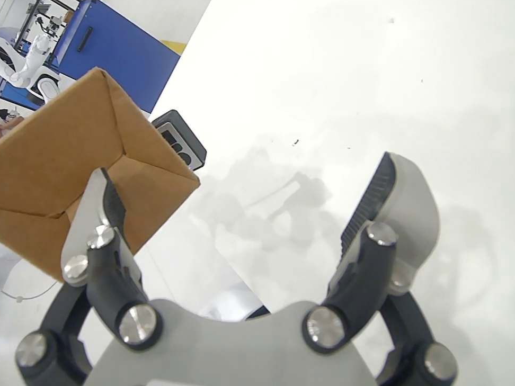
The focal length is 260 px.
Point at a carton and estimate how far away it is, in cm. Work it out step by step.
Location: (57, 162)
Endpoints: (6, 245), (150, 124)
Apparent span = sqrt((150 - 6)^2 + (245 - 124)^2) = 188 px
True span: about 8.8 cm
Depth = focal length * true span / apparent span = 260 * 8.8 / 188 = 12.2 cm
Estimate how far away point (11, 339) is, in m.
2.688
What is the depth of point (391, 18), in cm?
34.3
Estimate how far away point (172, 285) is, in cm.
135.7
